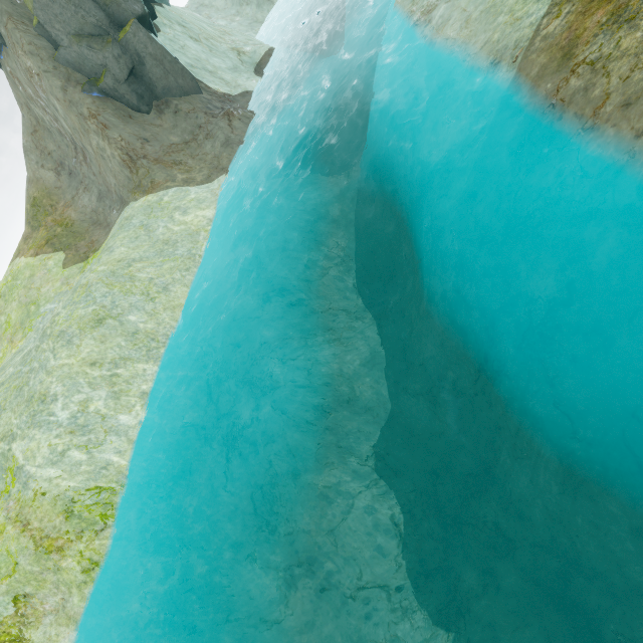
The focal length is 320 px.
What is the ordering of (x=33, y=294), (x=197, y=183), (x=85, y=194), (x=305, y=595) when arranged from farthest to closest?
(x=85, y=194) → (x=33, y=294) → (x=197, y=183) → (x=305, y=595)

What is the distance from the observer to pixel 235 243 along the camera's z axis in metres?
17.7

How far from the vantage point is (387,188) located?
51.6 feet

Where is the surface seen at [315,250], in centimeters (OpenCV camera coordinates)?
(-30, -390, 1772)

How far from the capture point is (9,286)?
24344 millimetres

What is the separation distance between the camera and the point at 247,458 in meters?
12.1

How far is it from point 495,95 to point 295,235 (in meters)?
11.3

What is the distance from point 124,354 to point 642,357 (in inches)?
689

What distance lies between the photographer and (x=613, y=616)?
29.3 feet

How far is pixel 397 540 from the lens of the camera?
11.6 m

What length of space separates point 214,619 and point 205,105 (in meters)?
29.4

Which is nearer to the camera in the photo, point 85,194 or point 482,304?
point 482,304

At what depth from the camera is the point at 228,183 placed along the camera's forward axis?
2089 centimetres

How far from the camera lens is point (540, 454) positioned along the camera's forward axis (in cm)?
811

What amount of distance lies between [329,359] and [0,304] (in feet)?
87.1

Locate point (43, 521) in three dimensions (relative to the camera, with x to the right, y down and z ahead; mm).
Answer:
(-9829, 7092, 11375)

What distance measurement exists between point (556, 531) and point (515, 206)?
367 inches

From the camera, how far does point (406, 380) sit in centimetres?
1326

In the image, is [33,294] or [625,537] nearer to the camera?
[625,537]

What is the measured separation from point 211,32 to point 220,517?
3761 cm

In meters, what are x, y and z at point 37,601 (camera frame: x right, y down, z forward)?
(-9.30, 9.17, 10.54)

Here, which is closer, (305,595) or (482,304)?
(482,304)

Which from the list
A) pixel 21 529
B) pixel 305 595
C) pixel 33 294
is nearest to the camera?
pixel 305 595
